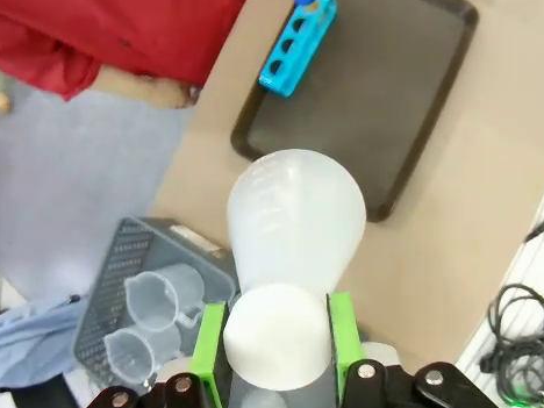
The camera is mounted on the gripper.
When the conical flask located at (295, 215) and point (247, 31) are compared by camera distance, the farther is point (247, 31).
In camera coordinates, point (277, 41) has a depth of 66.5 cm.
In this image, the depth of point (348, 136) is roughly 65.7 cm.
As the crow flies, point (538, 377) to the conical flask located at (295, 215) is 79.2 cm.
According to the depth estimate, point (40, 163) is 199.2 cm from the camera.
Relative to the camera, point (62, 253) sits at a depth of 196.7 cm.
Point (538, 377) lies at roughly 67.8 cm from the camera.
